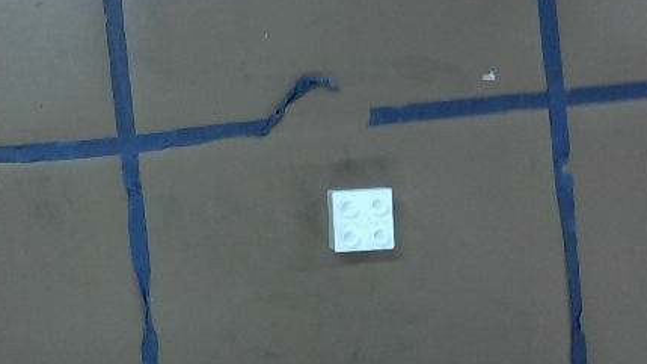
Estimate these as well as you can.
Tell me how wide the block is. Answer in meters. Reply in plain English.
0.034 metres wide.
Please tell me the depth of the block as seen from the camera. Answer in meters. Reply in plain English.
Approximately 0.368 metres.
